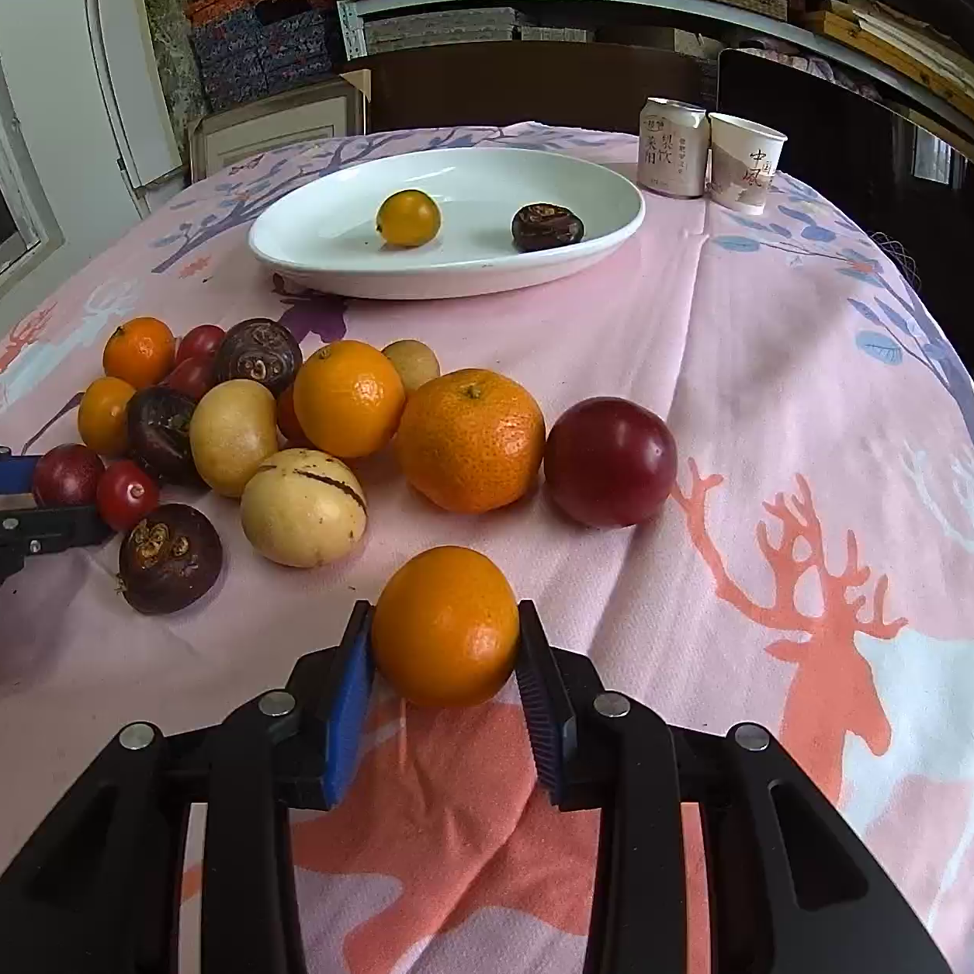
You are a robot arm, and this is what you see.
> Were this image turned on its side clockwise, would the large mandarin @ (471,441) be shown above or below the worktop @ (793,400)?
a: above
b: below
a
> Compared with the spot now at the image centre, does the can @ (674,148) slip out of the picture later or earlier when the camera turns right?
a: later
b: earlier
a
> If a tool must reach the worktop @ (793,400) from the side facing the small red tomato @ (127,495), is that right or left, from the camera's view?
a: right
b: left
b
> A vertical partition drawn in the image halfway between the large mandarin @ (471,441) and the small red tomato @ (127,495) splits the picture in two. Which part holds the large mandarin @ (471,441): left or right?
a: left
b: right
b
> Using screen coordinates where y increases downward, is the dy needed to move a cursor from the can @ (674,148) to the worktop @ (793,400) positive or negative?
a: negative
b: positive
b
